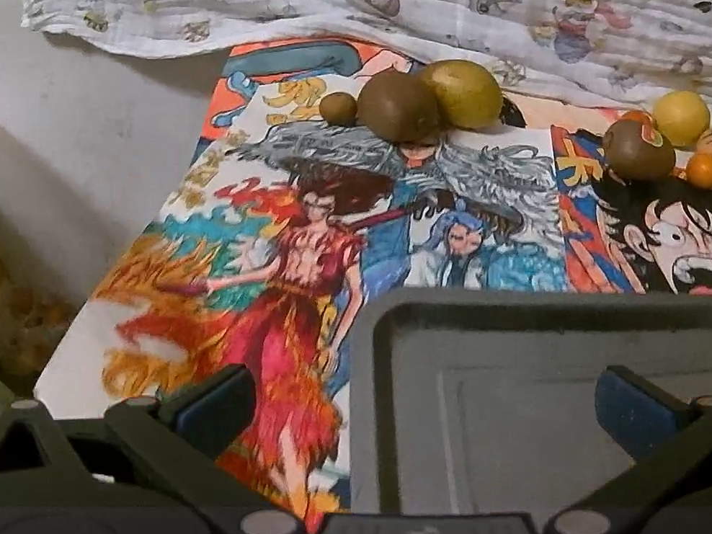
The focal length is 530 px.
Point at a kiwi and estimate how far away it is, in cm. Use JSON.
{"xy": [398, 105], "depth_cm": 38.4}
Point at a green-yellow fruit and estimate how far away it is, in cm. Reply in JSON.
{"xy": [466, 89], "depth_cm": 40.9}
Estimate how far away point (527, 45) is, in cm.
47.2
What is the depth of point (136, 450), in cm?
7.5
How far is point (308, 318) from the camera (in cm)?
27.5
